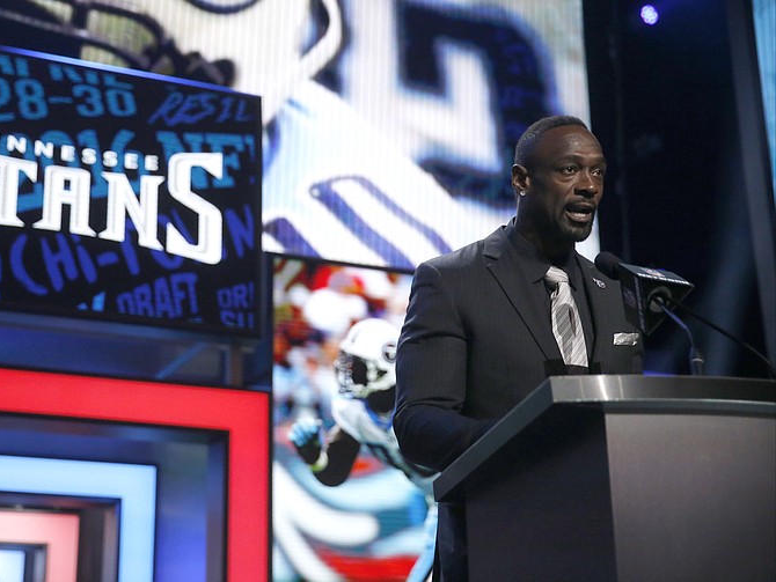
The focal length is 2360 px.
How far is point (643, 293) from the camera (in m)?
3.049
